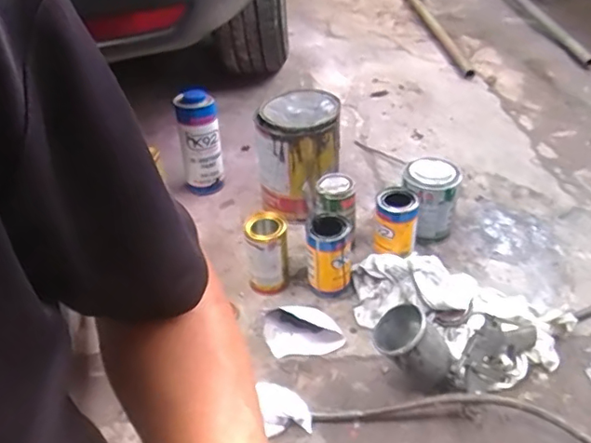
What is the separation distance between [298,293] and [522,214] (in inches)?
19.04

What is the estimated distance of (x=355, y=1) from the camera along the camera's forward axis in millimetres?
2195

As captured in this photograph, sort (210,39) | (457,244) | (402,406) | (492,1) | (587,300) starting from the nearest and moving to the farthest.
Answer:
(402,406) → (587,300) → (457,244) → (210,39) → (492,1)

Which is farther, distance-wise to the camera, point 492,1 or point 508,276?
point 492,1

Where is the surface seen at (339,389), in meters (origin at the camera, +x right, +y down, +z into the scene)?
(0.064, 0.247, 0.816)

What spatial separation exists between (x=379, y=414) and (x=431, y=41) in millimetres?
1403

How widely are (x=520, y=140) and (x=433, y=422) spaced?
0.792 metres

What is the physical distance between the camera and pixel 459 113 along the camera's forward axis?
142.3cm

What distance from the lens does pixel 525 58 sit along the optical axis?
1716mm

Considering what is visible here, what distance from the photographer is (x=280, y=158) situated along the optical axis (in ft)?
3.327

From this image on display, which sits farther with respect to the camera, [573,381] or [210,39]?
[210,39]

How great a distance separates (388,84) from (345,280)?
806mm

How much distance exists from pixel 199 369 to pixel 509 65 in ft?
5.439

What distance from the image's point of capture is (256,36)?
1415 mm

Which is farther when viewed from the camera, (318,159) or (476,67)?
(476,67)

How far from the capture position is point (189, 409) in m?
0.287

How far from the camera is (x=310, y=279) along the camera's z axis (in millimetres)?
942

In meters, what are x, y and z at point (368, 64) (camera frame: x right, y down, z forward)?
(0.226, -0.487, 1.726)

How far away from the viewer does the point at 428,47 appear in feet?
5.856

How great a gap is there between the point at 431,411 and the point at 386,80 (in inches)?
41.42

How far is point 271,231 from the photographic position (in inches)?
36.37

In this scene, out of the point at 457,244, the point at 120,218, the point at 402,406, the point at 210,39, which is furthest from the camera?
the point at 210,39

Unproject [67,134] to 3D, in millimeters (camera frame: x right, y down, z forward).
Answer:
(-90, -34, 219)
